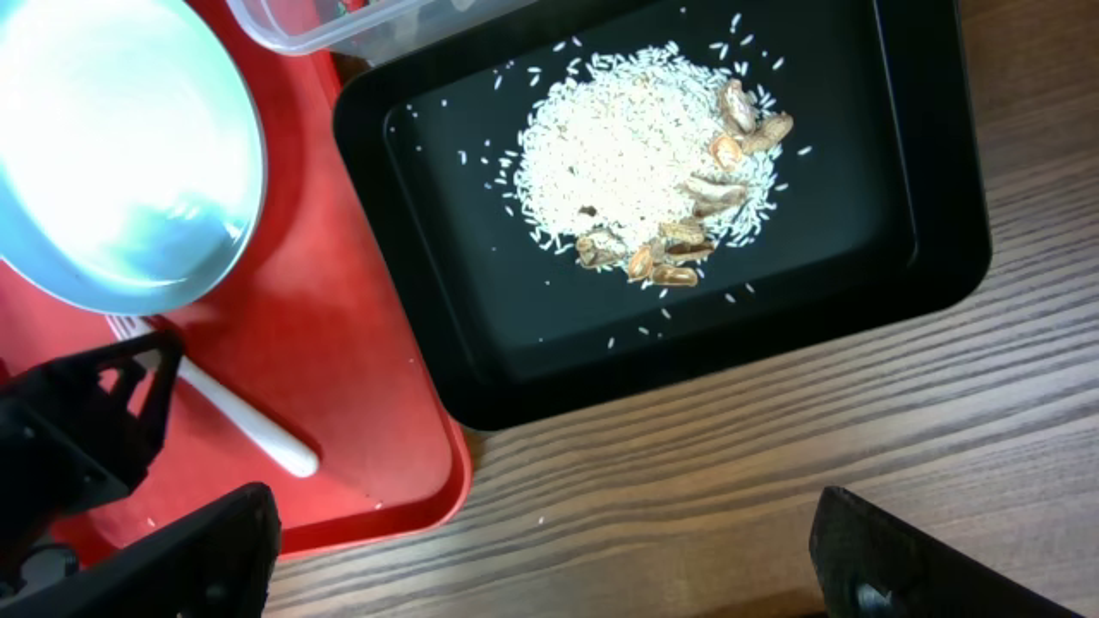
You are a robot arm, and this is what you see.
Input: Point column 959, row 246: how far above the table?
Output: roughly 2.6 centimeters
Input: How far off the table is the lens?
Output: roughly 30.0 centimeters
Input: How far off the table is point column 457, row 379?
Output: roughly 1.7 centimeters
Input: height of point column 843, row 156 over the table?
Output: roughly 0.0 centimeters
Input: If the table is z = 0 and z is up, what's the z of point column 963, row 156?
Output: roughly 3.4 centimeters
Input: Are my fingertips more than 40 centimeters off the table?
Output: no
